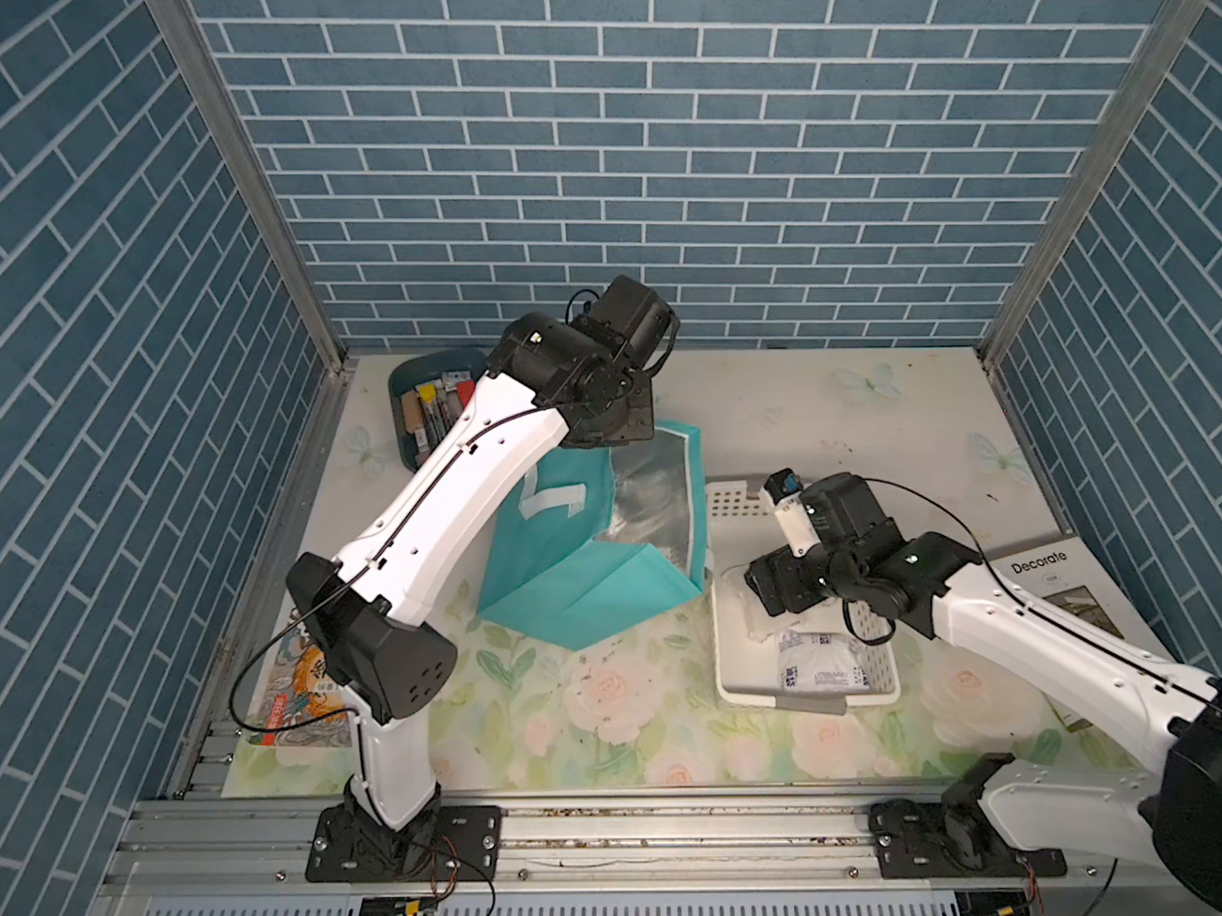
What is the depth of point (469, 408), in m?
0.499
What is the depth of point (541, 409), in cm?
48.9
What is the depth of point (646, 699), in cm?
85.6
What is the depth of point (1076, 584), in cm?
91.9
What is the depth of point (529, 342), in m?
0.514
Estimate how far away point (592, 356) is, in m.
0.508
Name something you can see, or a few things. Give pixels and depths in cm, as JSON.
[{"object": "white printed ice pack", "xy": [809, 662], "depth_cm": 85.5}]
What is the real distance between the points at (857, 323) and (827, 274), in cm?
13.5
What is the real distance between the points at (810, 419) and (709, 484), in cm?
29.1
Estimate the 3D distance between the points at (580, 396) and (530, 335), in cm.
5.9
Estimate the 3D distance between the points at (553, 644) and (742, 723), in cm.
25.1
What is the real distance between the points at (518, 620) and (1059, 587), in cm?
70.5
